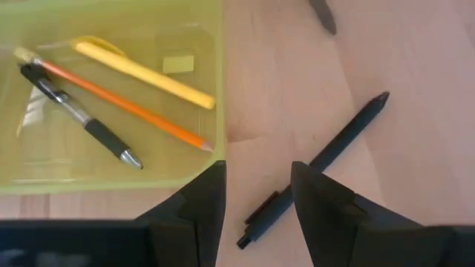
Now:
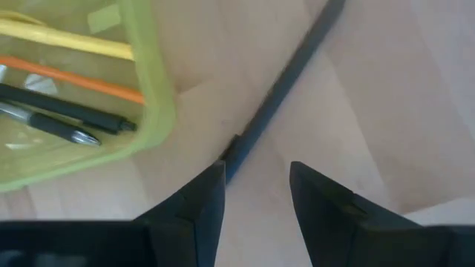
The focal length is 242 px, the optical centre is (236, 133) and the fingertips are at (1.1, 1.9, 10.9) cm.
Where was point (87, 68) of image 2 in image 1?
[152, 100]
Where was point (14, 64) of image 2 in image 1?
[80, 82]
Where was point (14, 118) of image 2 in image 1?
[73, 117]
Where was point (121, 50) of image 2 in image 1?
[194, 96]
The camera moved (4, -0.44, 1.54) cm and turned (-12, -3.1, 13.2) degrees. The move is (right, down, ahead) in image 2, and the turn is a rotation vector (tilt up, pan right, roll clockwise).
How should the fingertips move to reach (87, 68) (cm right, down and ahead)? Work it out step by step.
Match in image 1: (152, 100)
Lens distortion: small
Corrected for the turn = (152, 100) rotated by (12, 3.1, -13.2) degrees = (152, 67)
Parallax in x = 152 - 87 = 65 px
Pixels from centre = 152 - 236 = -84 px
Depth = (focal length × move right - pixels from centre × move ahead) / parallax = (242 × 4 - (-84) × 1.54) / 65 = (968 - (-129.36)) / 65 = 1097.36 / 65 = 16.9 cm
Right of the camera = (x - centre x) × depth / focal length = (87 - 236) × 16.9 / 242 = -10.4 cm
Down from the camera = (y - centre y) × depth / focal length = (68 - 133) × 16.9 / 242 = -4.5 cm
Offset = (right, down, depth) - fingertips = (-10.4, -4.5, 16.9) - (1.1, 1.9, 10.9) = (-11.5, -6.4, 6.0) cm
Would the fingertips close on that exact spot? no
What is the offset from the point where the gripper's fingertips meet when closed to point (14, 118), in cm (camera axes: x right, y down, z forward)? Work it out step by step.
Match in image 1: (73, 117)
Lens distortion: small
Corrected for the turn = (73, 117) rotated by (12, 3.1, -13.2) degrees = (83, 103)
Parallax in x = 83 - 14 = 69 px
Pixels from centre = 83 - 236 = -153 px
Depth = (focal length × move right - pixels from centre × move ahead) / parallax = (242 × 4 - (-153) × 1.54) / 69 = (968 - (-235.62)) / 69 = 1203.62 / 69 = 17.4 cm
Right of the camera ≈ -16.2 cm
Down from the camera ≈ -1.1 cm
Offset = (right, down, depth) - fingertips = (-16.2, -1.1, 17.4) - (1.1, 1.9, 10.9) = (-17.3, -3.0, 6.5) cm
Would the fingertips close on that exact spot? no
